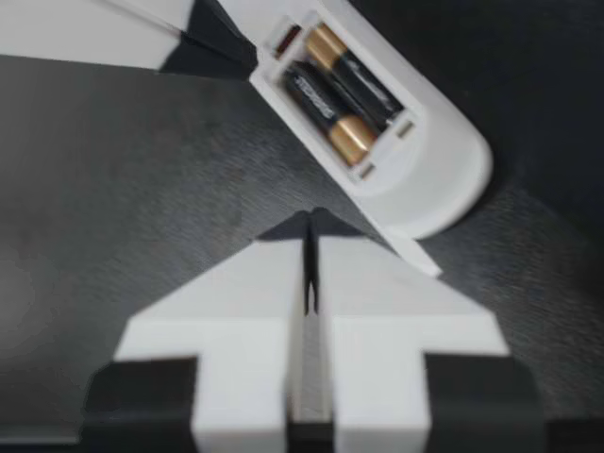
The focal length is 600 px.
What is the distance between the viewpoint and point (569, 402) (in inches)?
7.74

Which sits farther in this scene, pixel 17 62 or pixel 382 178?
pixel 17 62

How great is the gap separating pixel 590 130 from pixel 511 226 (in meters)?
0.039

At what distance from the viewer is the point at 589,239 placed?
19.2 centimetres

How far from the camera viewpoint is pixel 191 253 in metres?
0.288

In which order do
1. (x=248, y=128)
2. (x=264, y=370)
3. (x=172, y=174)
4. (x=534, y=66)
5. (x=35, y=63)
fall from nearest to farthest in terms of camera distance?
(x=264, y=370) < (x=534, y=66) < (x=248, y=128) < (x=172, y=174) < (x=35, y=63)

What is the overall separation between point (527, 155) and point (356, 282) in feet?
0.474

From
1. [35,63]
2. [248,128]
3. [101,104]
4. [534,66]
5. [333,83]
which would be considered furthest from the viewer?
[35,63]

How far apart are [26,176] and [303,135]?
21.6 cm

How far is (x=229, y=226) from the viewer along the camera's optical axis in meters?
0.274

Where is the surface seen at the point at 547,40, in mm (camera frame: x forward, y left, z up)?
(196, -81, 64)

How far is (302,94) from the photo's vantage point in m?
0.224

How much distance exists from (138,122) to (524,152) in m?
0.192

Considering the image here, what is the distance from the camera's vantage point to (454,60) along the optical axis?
0.214m

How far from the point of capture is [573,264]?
0.194m

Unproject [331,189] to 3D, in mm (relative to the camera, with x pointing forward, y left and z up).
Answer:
(244, -13, 19)

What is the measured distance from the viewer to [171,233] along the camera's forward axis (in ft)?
0.969

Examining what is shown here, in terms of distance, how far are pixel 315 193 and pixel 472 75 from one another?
76 mm

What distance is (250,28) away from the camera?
0.233 meters

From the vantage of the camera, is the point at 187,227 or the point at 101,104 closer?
the point at 187,227

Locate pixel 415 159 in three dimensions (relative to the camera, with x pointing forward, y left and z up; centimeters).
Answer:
(19.8, -3.8, 2.5)

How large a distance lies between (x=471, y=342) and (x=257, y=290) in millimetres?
28

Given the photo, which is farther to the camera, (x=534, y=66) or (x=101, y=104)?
(x=101, y=104)
